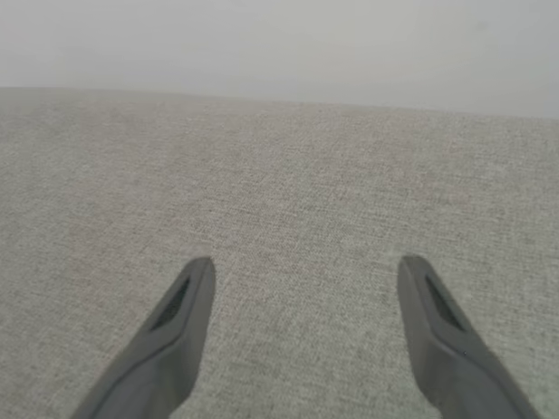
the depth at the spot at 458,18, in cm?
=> 38.0 centimeters.
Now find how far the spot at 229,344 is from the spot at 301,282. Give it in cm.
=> 3.4 centimeters.
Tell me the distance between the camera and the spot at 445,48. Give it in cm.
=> 40.0 centimeters.
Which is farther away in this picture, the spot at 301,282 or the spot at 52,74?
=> The spot at 52,74.
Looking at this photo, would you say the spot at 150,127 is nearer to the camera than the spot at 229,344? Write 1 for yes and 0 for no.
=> 0
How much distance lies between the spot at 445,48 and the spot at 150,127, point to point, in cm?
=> 27.5 centimeters.
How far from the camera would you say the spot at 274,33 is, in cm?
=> 45.2 centimeters.
